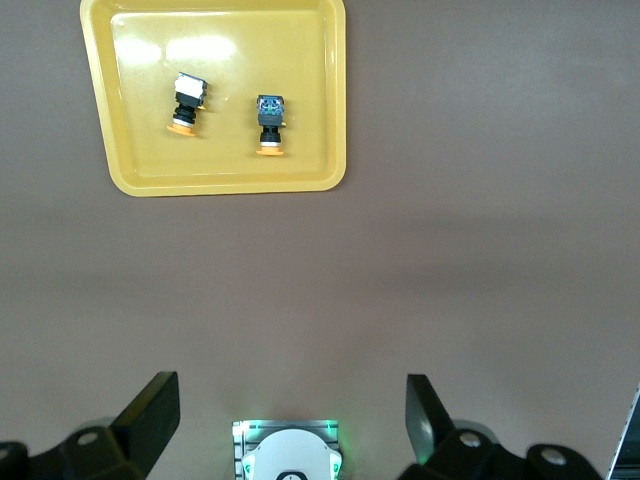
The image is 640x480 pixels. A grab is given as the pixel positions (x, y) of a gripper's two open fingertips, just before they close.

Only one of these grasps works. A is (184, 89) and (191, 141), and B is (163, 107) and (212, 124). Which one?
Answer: B

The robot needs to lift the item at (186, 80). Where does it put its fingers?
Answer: [[172, 100], [210, 112]]

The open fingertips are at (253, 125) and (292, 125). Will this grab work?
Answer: Yes

